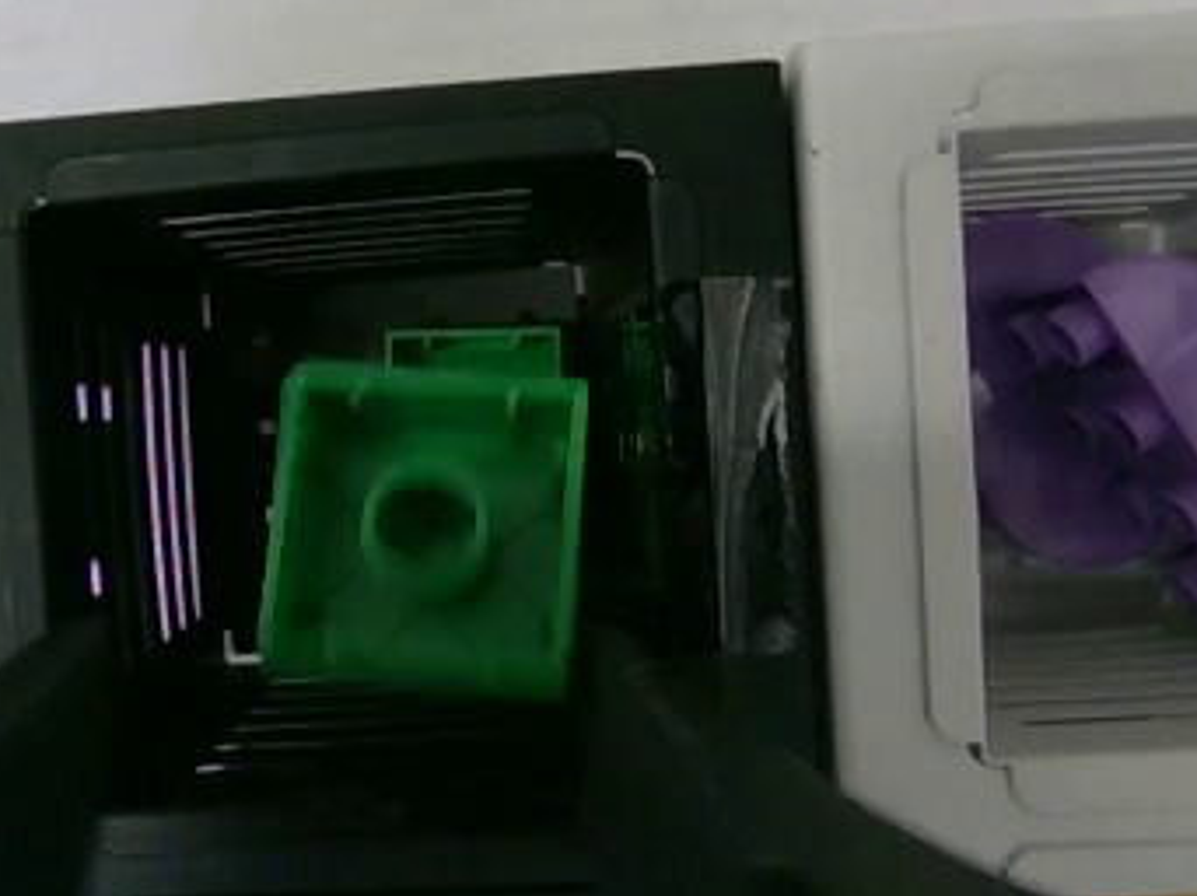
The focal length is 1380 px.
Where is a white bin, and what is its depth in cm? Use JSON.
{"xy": [1090, 743], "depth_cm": 16.5}
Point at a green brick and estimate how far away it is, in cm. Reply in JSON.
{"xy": [428, 341], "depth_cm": 24.8}
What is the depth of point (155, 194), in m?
0.17
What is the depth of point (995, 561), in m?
0.26
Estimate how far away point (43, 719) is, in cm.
12.1
